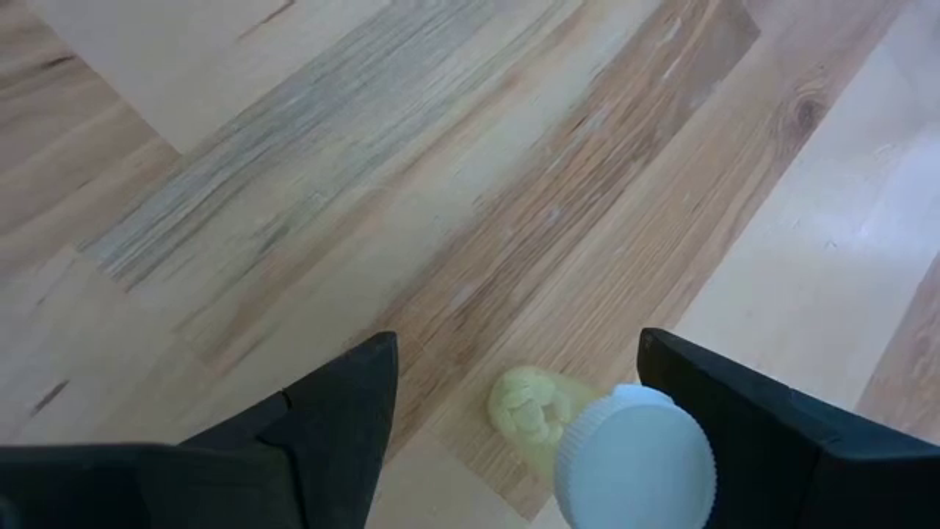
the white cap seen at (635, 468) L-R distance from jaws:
0.5 in to the right
